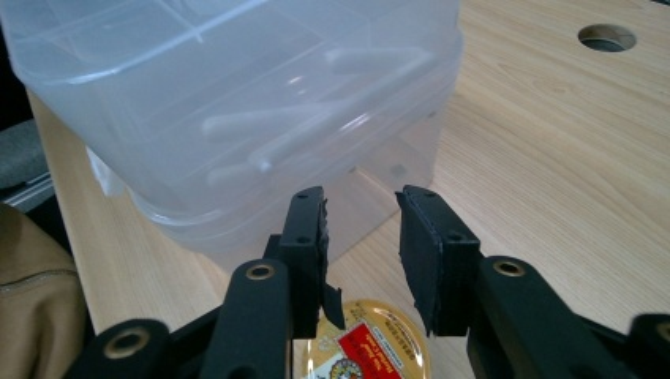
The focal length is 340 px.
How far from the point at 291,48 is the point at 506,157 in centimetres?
21.4

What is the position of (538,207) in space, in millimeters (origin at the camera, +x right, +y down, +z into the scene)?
(146, 13, 245)

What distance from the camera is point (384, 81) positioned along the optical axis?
6.40 inches

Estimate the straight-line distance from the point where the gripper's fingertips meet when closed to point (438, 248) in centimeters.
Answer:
4.2

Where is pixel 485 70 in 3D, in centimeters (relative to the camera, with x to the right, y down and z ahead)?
(15.0, -11.8, 33.9)

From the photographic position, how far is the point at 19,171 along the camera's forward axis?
130.8 cm

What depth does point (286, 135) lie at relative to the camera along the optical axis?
14.6cm

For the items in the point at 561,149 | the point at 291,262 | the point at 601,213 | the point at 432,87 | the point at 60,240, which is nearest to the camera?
the point at 291,262

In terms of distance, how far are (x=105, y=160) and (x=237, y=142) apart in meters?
0.046

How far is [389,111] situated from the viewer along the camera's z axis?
17.0 centimetres

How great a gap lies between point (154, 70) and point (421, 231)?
90 millimetres

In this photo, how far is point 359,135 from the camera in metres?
0.166

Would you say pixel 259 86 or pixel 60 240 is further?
pixel 60 240

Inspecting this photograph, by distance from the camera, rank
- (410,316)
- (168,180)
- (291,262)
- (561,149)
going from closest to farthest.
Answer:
(291,262) → (168,180) → (410,316) → (561,149)

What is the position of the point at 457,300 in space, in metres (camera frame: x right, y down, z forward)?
(0.027, 0.024, 0.075)

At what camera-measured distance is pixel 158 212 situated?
14.4 cm

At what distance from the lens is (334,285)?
23.3cm

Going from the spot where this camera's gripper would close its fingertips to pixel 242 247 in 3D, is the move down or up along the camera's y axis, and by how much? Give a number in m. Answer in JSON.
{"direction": "down", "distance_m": 0.021}

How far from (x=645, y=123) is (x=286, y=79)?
303 millimetres

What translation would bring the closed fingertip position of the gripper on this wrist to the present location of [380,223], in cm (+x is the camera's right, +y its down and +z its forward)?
(2.5, 1.8, 14.1)

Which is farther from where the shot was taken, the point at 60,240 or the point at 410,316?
the point at 60,240

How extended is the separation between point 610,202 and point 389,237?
156mm

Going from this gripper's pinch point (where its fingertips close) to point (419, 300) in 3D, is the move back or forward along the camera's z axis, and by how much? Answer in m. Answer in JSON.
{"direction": "back", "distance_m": 0.026}

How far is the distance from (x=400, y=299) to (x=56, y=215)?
42.7 centimetres

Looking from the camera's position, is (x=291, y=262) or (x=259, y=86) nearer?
(x=291, y=262)

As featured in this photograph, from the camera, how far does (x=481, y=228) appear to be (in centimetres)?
24.2

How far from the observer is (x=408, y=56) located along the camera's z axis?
165 mm
